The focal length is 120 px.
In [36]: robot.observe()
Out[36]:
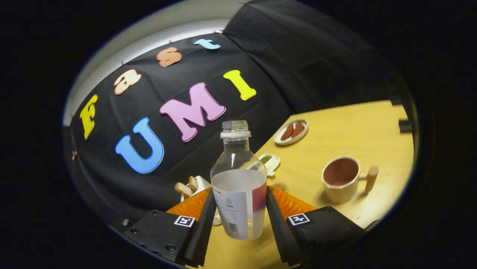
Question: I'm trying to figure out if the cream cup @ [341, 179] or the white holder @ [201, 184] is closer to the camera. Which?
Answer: the cream cup

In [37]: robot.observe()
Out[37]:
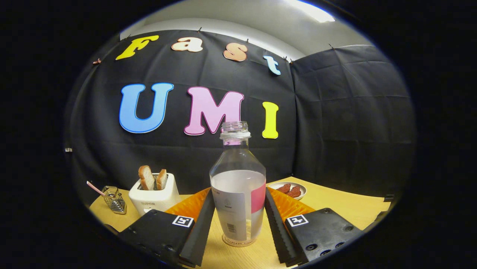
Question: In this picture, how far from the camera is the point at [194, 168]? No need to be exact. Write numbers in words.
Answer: fifty-seven centimetres

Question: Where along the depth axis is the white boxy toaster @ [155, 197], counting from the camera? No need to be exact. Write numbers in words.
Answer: eighteen centimetres

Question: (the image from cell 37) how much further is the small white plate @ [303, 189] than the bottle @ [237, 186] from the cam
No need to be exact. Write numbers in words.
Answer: forty centimetres

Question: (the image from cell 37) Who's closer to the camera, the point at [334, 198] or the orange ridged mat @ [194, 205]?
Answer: the orange ridged mat @ [194, 205]

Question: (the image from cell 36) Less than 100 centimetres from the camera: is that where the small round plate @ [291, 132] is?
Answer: yep

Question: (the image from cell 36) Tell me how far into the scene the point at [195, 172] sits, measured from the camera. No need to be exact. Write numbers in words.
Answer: sixty-three centimetres

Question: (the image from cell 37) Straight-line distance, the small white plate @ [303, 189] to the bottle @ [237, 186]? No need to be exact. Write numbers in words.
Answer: fifty-six centimetres

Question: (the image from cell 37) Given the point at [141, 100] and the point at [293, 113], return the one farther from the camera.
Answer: the point at [293, 113]

